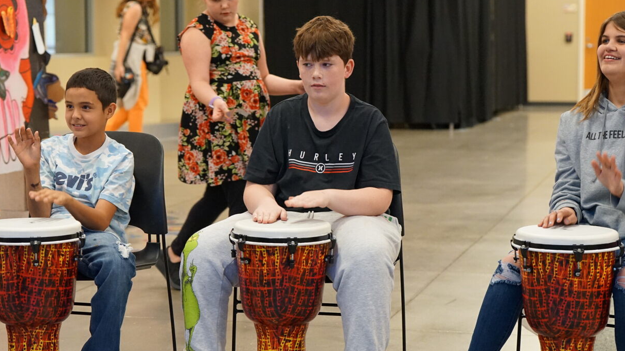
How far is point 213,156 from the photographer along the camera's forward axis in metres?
3.65

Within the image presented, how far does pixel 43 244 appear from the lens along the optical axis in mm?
2311

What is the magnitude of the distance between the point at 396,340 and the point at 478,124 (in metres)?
9.01

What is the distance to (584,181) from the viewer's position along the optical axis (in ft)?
8.12

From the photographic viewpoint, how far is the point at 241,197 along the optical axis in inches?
145

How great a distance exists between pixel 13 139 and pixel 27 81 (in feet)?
1.51

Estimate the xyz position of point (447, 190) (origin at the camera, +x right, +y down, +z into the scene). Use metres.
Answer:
(0.98, 0.11, 6.53)

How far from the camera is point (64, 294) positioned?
93.8 inches

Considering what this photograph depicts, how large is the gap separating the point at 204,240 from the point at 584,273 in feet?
3.21

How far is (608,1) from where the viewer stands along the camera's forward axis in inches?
583

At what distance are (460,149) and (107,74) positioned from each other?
6694 millimetres

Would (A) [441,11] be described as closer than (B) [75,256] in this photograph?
No

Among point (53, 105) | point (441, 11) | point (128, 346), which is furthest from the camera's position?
point (441, 11)

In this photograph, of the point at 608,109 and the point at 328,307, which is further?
the point at 328,307

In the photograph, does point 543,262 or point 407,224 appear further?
point 407,224

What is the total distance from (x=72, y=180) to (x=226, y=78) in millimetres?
1076

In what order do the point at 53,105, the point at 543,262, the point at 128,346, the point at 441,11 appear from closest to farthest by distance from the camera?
the point at 543,262 < the point at 128,346 < the point at 53,105 < the point at 441,11

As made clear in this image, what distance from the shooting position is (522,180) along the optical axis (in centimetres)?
691

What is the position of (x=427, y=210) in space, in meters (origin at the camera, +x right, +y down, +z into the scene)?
(0.73, 0.22, 5.78)

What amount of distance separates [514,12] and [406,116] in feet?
12.5

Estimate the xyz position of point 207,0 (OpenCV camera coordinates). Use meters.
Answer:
(-0.41, -0.68, 3.54)

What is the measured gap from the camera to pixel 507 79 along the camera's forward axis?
13644 millimetres

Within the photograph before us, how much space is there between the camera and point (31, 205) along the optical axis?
254 cm
